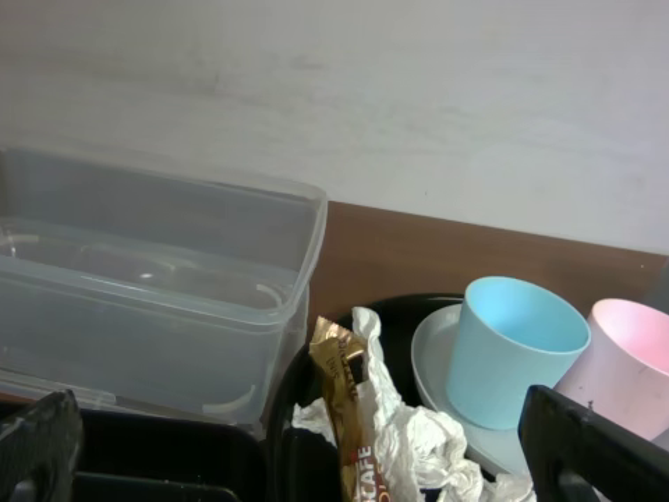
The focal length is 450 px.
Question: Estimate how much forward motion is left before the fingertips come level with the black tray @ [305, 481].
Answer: Something like 10.4cm.

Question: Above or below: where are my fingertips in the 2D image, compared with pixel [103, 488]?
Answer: In the 2D image, the fingertips are above pixel [103, 488].

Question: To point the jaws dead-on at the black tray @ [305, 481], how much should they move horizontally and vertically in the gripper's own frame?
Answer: Move 0.1cm to the right and 16.1cm down.

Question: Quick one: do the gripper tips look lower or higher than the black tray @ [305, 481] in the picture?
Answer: The gripper tips are higher in the picture.

